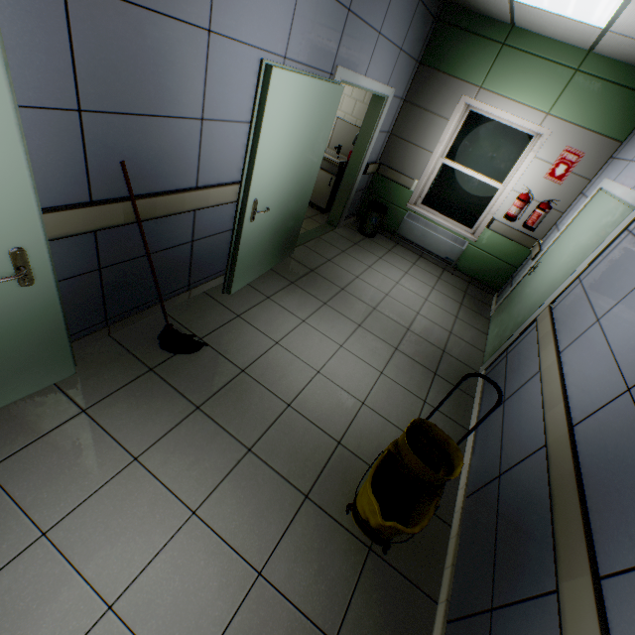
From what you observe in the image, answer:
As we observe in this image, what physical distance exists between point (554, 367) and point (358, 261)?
3248mm

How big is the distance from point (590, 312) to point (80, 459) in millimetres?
3572

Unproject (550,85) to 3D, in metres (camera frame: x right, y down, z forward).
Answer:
(3.12, -3.11, 4.26)

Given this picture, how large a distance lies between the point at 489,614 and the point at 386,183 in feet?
19.0

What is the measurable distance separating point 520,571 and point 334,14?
4131mm

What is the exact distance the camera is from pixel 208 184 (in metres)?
2.62

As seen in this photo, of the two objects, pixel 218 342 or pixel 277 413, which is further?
pixel 218 342

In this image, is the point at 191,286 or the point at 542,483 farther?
the point at 191,286

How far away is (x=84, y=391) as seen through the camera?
2195 mm

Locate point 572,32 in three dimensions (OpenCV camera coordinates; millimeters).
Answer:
(2887, -3223, 3588)

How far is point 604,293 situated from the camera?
2.33 m

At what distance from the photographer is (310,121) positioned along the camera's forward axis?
3020 mm

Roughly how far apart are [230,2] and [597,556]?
3364mm

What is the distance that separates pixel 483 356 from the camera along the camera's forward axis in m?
4.12

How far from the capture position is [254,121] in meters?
2.40

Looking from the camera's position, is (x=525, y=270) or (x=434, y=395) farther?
(x=525, y=270)

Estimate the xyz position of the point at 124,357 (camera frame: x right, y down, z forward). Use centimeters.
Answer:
(-151, 31, 248)

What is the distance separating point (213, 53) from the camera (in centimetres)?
204

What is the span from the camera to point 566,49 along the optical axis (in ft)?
13.3

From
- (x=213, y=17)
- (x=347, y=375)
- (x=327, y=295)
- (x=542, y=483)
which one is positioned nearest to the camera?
(x=542, y=483)

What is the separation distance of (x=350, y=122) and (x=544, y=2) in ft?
9.96

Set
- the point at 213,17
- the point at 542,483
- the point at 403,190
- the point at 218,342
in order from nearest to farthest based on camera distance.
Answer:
the point at 542,483 < the point at 213,17 < the point at 218,342 < the point at 403,190

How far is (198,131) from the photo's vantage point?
227 cm
